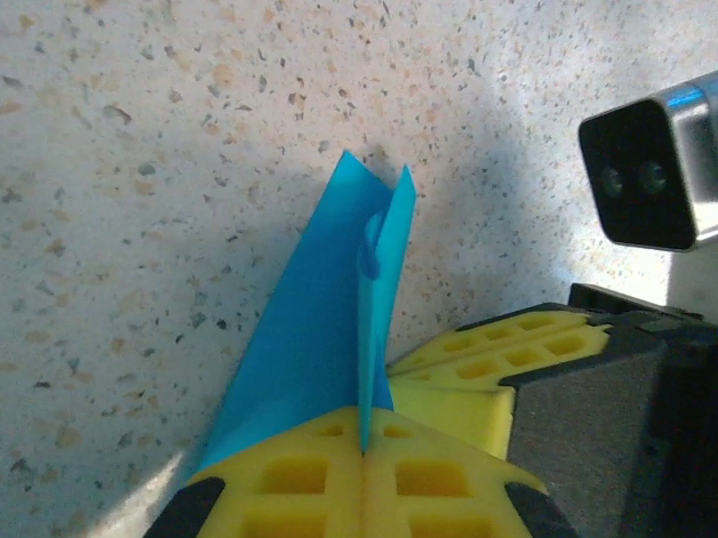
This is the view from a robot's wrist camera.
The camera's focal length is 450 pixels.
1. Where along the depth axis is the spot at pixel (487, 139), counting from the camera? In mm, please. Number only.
155
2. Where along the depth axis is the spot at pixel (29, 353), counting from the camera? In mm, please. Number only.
75
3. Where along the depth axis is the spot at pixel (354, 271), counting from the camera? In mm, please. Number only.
117
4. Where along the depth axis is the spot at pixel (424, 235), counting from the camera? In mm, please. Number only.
138
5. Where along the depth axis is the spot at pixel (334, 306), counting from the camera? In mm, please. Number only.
114
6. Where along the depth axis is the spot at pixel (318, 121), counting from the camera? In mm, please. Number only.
109
